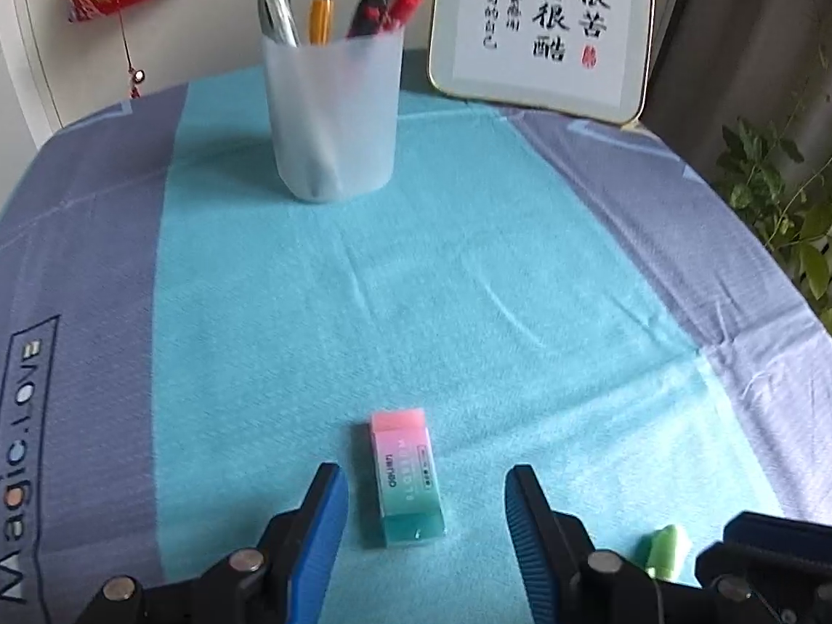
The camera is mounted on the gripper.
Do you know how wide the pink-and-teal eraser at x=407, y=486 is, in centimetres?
2.0 centimetres
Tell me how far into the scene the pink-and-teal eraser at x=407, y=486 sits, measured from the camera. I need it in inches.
5.6 inches
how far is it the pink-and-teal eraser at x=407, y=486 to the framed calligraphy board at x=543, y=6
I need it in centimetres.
37.6 centimetres
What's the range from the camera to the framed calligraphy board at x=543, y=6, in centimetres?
27.5 centimetres
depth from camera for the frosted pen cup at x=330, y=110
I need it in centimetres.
18.7 centimetres
